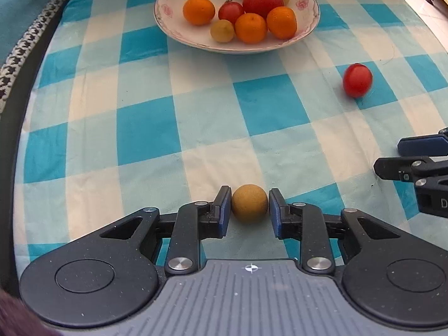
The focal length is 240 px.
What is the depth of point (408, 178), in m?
0.140
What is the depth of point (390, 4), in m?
0.297
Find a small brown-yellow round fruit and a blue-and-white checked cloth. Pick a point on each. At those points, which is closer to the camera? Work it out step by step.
Small brown-yellow round fruit: at (250, 203), depth: about 14.3 cm
Blue-and-white checked cloth: at (157, 122), depth: about 19.3 cm
Compare the depths: 14.3 < 19.3
Closer: small brown-yellow round fruit
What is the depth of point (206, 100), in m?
0.206
